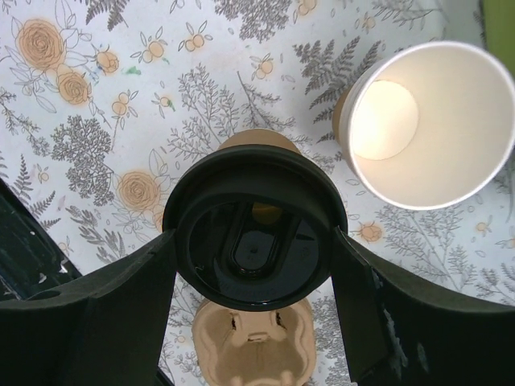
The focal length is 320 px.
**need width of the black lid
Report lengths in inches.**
3.0 in wide.

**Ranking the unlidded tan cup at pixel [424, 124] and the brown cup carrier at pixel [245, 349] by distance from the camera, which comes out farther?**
The brown cup carrier, it's more distant.

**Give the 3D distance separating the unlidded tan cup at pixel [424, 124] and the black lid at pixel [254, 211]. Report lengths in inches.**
My estimate is 6.8 in.

